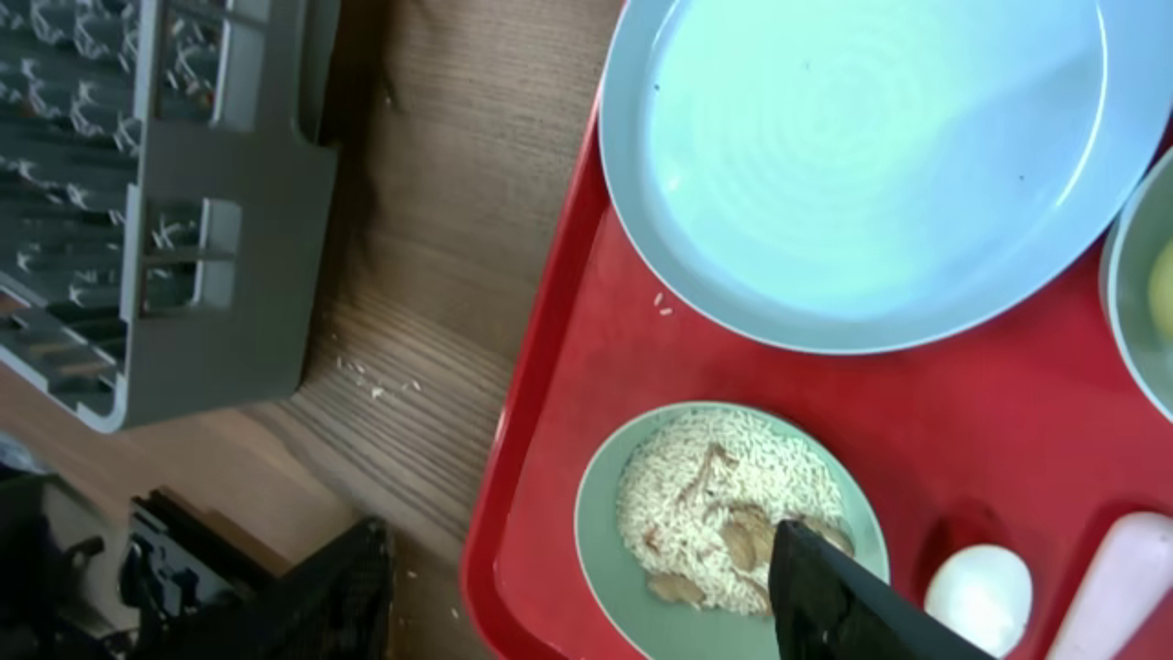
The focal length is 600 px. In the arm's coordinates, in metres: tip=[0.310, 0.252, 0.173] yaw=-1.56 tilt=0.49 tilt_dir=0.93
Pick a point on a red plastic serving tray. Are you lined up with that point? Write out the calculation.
Red plastic serving tray: at (996, 431)
Where the gripper would land: (746, 357)
Gap right in the picture ≈ 0.095 m
Gap up in the picture ≈ -0.020 m
Picture right, in the arm's axes = (cos(yaw), sin(yaw)) = (cos(-1.56), sin(-1.56)) = (0.011, -1.000)
Picture up, in the arm's axes = (-sin(yaw), cos(yaw)) = (1.000, 0.011)
Move = gap right × picture right + gap up × picture up = 0.095 × (0.011, -1.000) + (-0.020) × (1.000, 0.011) = (-0.019, -0.095) m
Target = tip + move = (0.310, 0.252) + (-0.019, -0.095) = (0.291, 0.157) m
Distance to move = √((-0.019)² + (-0.095)²) = 0.097 m
Lined up (within 0.02 m)? 0.097 ≥ 0.02, so no
